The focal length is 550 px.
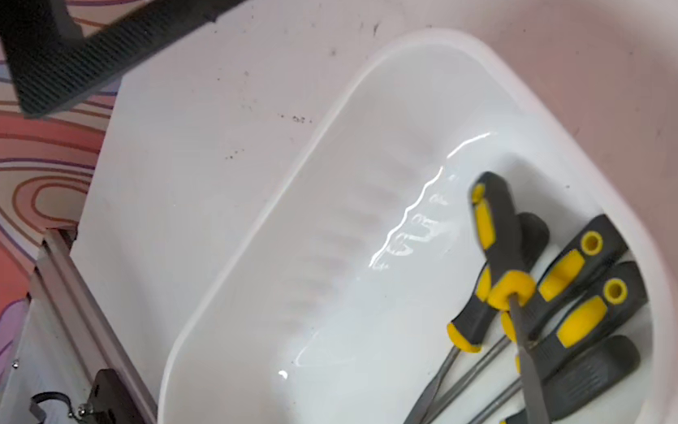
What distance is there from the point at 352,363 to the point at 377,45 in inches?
6.51

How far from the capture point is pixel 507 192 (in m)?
0.223

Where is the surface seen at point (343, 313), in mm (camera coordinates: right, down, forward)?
(4, 53, 305)

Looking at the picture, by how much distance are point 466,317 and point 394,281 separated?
0.198 ft

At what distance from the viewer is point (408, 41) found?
21.8 centimetres

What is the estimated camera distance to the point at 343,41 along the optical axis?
34.2cm

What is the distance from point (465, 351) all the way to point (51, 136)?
525 mm

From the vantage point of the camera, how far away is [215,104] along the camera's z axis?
445 millimetres

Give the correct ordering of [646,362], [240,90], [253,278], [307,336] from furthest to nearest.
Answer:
[240,90]
[307,336]
[253,278]
[646,362]

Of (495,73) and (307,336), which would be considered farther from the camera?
(307,336)

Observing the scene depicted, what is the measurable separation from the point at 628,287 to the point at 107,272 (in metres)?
0.473

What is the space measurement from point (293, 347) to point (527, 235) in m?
0.163

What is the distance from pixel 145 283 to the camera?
1.596 ft

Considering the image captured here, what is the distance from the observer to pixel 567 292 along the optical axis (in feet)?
0.631

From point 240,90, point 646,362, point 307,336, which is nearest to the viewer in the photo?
point 646,362

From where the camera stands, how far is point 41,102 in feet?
0.552

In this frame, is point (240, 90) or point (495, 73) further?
point (240, 90)

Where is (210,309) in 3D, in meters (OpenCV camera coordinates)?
(-0.061, 0.047, 0.297)

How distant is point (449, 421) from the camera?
0.241 m

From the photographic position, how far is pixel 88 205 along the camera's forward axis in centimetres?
59.3

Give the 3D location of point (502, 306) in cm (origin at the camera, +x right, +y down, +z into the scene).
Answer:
(6.4, 3.5, 20.3)

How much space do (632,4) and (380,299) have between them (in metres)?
0.175
